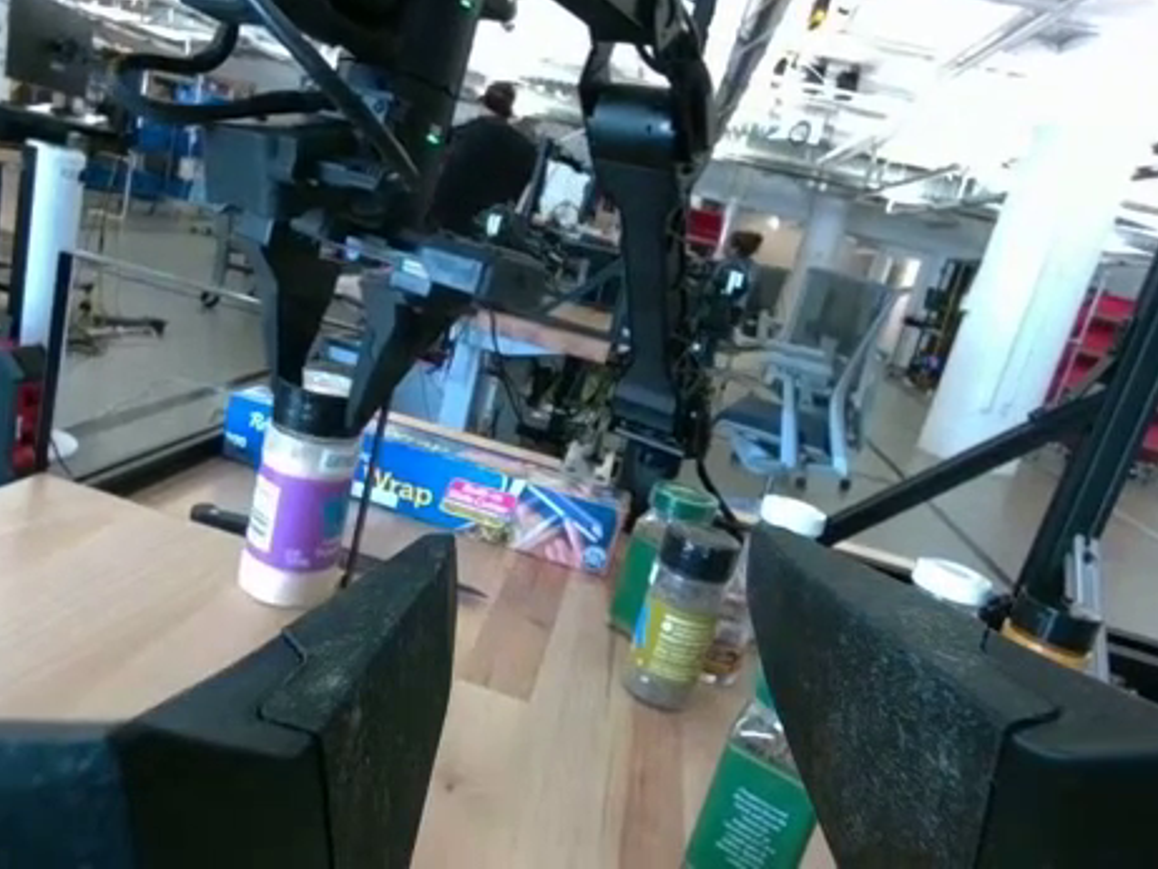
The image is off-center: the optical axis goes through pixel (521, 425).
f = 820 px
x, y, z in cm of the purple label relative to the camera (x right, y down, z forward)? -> -10.8, 4.0, 39.8
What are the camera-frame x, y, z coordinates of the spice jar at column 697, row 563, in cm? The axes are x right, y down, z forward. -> 9.9, 7.8, 45.7
